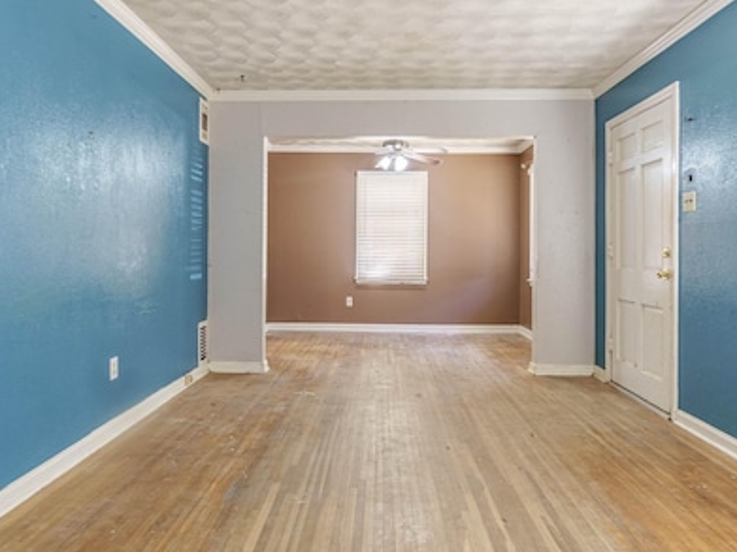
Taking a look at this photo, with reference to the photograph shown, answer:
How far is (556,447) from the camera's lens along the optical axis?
2898 millimetres

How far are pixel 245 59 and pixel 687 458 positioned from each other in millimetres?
3785

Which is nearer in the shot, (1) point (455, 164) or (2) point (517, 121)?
(2) point (517, 121)

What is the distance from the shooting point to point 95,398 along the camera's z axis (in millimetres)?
2833

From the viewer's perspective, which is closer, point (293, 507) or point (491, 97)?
point (293, 507)

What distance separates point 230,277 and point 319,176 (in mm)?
3098

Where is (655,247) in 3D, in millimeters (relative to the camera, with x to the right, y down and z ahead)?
(1984, -193, 3675)

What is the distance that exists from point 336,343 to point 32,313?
434cm

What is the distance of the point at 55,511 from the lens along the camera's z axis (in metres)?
2.14

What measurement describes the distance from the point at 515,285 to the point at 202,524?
19.8 ft

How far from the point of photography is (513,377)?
4619mm

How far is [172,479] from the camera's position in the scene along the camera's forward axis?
2467 millimetres

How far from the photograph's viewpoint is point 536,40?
3.55 metres

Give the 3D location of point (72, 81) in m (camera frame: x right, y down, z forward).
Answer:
(-1.42, -0.93, 2.59)

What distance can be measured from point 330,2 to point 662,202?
2.47 m

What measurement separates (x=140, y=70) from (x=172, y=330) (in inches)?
70.2

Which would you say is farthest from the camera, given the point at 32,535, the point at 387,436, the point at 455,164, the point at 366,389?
the point at 455,164

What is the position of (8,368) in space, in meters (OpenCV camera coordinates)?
(-1.44, 0.37, 2.15)

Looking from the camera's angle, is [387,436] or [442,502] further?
[387,436]

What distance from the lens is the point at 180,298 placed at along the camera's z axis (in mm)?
4086

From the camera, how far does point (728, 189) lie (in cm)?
284

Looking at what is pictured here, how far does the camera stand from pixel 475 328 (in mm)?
7369

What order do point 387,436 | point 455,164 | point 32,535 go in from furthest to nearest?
point 455,164 > point 387,436 > point 32,535
